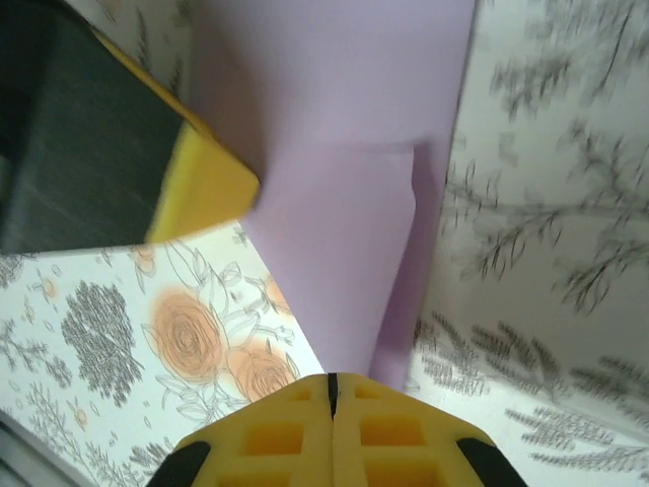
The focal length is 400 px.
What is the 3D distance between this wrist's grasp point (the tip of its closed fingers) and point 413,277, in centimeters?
4.5

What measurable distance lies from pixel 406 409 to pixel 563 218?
0.217ft

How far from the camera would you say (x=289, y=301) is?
0.142 metres

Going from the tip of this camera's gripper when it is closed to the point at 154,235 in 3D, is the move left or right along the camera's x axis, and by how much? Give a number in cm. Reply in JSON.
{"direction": "left", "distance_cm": 4.9}

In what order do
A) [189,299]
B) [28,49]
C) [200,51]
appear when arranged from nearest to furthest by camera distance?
[28,49] < [200,51] < [189,299]

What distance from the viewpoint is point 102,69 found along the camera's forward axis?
89 millimetres

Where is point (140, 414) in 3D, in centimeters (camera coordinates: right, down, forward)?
(-9.1, 8.3, 19.0)

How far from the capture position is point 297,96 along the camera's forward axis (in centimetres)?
12.9

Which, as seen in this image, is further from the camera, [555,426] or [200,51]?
[200,51]

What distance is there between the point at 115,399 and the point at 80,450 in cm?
5.3

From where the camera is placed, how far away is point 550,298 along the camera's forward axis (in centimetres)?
10.5

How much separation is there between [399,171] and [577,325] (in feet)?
0.208

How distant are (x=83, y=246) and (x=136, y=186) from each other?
2.1cm

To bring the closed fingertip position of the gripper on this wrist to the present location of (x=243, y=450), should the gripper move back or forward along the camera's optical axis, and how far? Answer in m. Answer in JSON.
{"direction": "back", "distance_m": 0.029}

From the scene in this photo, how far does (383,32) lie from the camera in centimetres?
11.4

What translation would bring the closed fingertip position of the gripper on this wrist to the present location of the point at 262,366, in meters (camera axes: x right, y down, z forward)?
(-0.026, 0.012, 0.059)

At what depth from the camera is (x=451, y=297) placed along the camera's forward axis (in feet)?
0.383

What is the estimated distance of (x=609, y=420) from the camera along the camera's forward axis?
10.3cm

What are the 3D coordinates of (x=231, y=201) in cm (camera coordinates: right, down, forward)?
(-3.1, -1.3, 12.7)

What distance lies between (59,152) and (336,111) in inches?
2.98

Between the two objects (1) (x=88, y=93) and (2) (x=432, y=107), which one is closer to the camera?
(1) (x=88, y=93)

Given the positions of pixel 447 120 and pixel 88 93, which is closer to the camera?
pixel 88 93

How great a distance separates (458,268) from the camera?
11.5cm

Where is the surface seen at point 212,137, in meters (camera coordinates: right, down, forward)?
(-0.038, -0.034, 0.129)

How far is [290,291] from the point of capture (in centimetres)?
14.1

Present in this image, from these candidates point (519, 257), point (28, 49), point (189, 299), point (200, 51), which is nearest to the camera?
point (28, 49)

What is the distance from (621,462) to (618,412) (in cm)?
1.4
